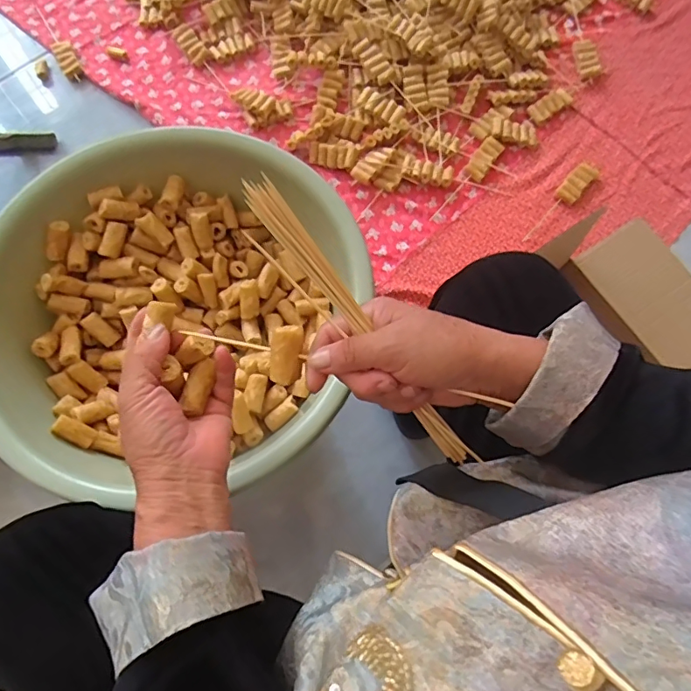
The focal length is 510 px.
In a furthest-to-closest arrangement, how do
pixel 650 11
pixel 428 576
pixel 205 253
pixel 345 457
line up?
pixel 650 11 → pixel 345 457 → pixel 205 253 → pixel 428 576

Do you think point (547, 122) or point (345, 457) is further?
point (547, 122)

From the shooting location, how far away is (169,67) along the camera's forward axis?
1.052 meters

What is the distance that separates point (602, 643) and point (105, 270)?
1.901 ft

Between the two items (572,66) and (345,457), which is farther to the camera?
(572,66)

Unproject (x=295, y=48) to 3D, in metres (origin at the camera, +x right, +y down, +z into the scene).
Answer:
(-0.104, -0.617, 1.049)

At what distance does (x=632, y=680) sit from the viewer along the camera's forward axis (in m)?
0.136

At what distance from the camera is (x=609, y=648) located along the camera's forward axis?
5.68 inches

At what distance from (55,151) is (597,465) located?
111.0cm

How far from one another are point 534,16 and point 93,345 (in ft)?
3.714

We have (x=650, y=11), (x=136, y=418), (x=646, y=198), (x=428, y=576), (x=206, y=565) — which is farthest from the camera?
(x=650, y=11)

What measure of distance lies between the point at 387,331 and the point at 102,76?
3.451ft

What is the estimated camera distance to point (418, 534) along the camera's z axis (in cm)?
36.3

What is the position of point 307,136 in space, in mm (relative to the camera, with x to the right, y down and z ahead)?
(-72, -399, 962)

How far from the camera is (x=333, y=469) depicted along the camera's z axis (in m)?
0.812

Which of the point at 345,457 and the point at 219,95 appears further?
the point at 219,95

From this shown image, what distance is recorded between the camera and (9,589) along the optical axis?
0.336 m

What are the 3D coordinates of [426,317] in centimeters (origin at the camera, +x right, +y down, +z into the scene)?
(5.1, -1.7, 31.8)

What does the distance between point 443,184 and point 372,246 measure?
0.597 feet

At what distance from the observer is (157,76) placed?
1051 millimetres

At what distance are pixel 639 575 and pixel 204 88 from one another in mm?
1118

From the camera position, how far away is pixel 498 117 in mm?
1006

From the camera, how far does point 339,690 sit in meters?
0.186
